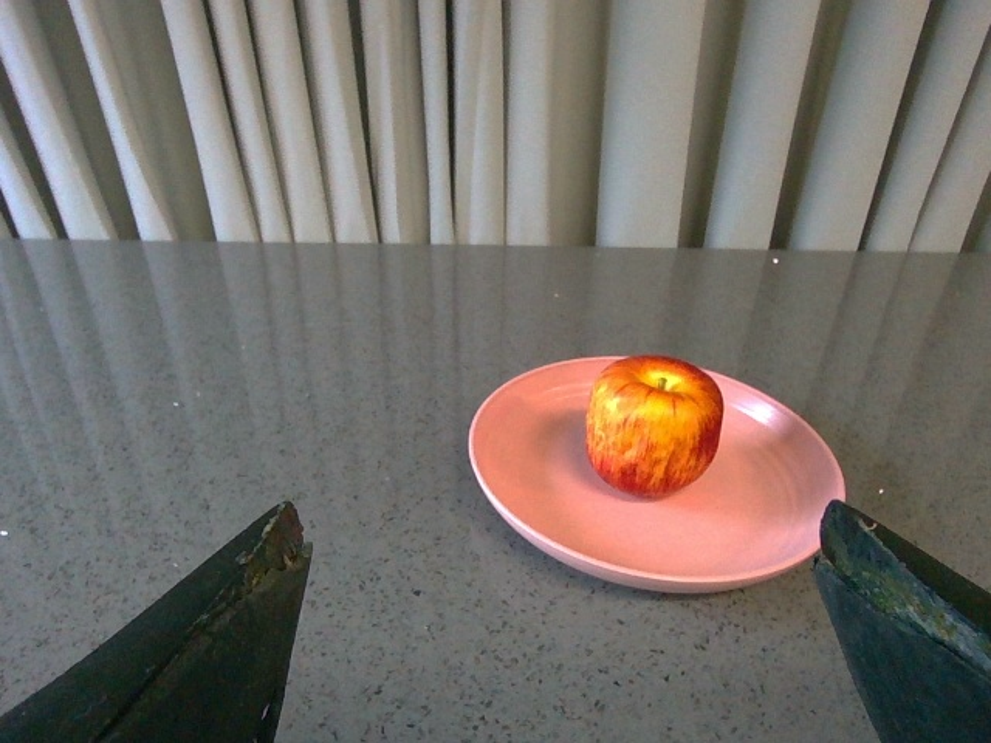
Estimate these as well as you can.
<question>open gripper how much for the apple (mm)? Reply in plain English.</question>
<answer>The apple: about 65 millimeters.</answer>
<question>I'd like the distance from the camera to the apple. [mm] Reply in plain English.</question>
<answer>Roughly 291 millimeters.</answer>
